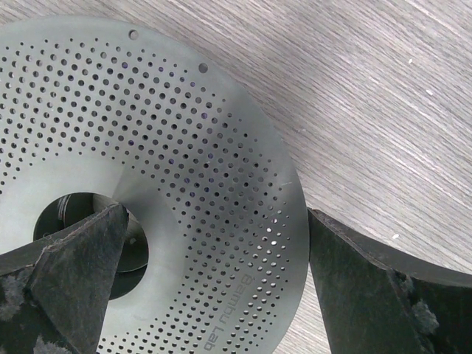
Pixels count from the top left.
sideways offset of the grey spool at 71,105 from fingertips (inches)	2.3 to the left
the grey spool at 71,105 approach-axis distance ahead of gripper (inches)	0.9
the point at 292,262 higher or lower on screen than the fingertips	lower
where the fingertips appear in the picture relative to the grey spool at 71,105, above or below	below
